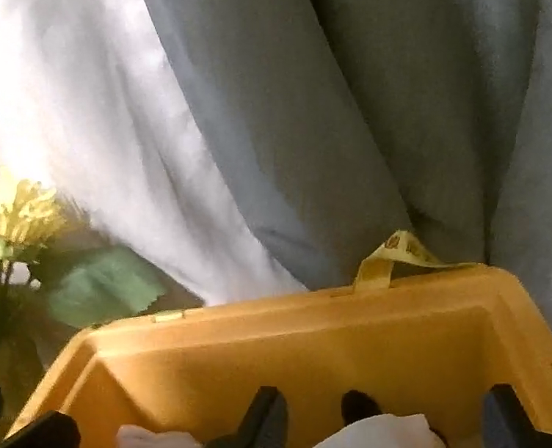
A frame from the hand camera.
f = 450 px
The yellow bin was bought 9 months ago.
Q: Can you tell me which is farther away, pixel <341, 258> or pixel <443, 67>?
A: Probably pixel <341, 258>.
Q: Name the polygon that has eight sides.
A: An octagon
Q: checking depth order, the spot at <396, 253> or pixel <138, 397> nearer the camera?
A: The nearer one is the spot at <396, 253>.
Q: Could you estimate how far the yellow plastic bin at <304, 350> is from the camera?
A: I'd estimate 10.3 inches.
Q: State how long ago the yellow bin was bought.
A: 9 months ago
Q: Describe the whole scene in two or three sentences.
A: A yellow-orange bin stands in front of a grey curtain, with some white items low inside it and a thin yellow strip looped over its rim. A yellow flower and a green leaf are on the left. Dark gripper fingertips show along the bottom edge.
Q: What's farther from the viewpoint: pixel <15, 111> or pixel <429, 359>?
A: Pixel <15, 111> is more distant.
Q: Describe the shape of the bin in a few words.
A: Roughly rectangular with rounded corners
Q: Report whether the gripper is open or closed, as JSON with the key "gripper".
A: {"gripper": "open"}
